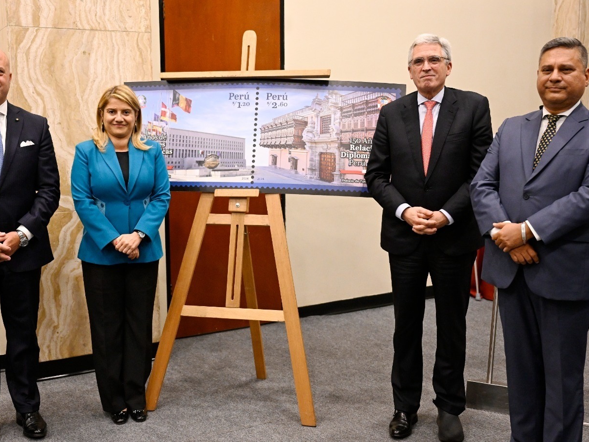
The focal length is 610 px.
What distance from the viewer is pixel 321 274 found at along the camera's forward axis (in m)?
4.84

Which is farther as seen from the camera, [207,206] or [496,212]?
[207,206]

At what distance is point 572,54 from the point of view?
215 cm

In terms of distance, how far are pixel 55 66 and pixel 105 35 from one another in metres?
0.34

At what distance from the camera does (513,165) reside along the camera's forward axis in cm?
230

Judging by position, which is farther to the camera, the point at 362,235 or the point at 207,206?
the point at 362,235

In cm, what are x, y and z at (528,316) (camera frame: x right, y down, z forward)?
(87, 36, 231)

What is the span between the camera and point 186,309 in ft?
9.98

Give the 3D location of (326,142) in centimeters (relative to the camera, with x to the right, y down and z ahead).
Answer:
(16, -39, 302)

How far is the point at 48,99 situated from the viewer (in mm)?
3361

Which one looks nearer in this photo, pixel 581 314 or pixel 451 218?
pixel 581 314

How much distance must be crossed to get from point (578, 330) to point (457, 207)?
670mm

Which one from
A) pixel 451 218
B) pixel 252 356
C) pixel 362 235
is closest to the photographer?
pixel 451 218

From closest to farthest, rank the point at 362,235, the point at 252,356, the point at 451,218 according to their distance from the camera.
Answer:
the point at 451,218, the point at 252,356, the point at 362,235

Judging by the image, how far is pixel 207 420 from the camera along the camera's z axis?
2925mm

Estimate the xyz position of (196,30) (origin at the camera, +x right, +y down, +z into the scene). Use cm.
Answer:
(-67, -129, 412)

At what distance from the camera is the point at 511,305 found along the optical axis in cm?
233

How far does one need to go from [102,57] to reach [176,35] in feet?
2.36

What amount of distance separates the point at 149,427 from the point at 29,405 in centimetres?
55

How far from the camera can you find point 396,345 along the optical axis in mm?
2801

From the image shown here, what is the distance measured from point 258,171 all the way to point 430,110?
2.87 ft

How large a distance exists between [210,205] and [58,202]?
2.36 feet

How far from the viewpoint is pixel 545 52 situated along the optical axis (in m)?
2.22
